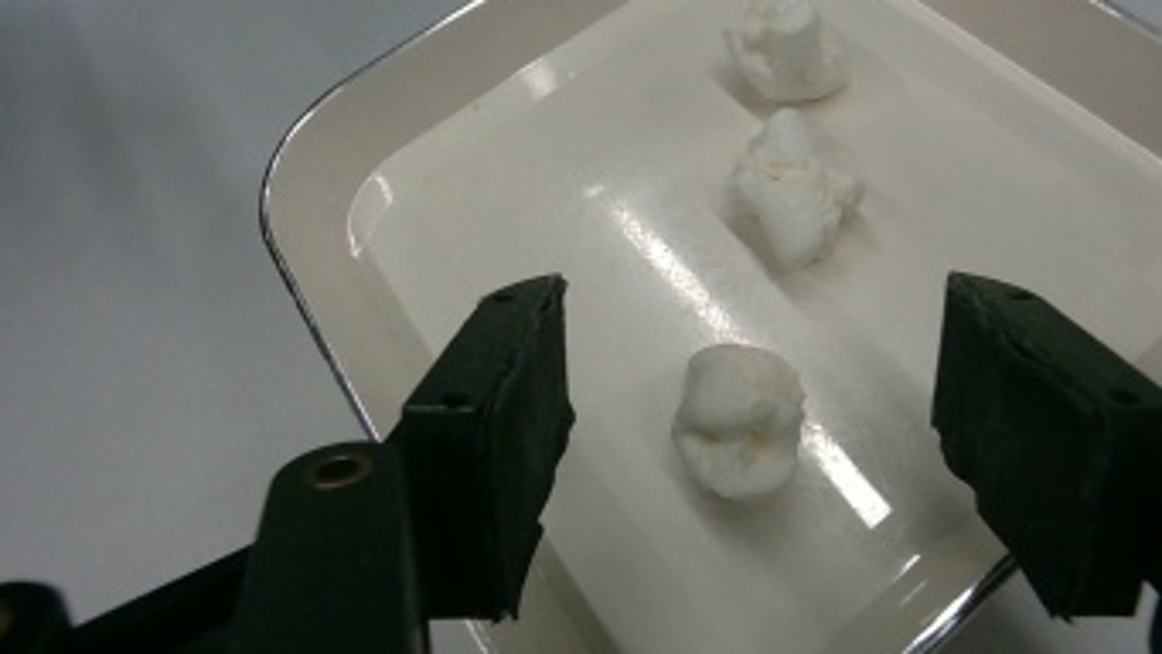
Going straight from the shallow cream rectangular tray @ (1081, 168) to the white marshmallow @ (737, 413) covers 3.4 inches.
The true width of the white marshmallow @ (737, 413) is 0.7 inches.
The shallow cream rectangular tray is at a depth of 5.5 inches.
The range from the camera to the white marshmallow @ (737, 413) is 4.2 inches.
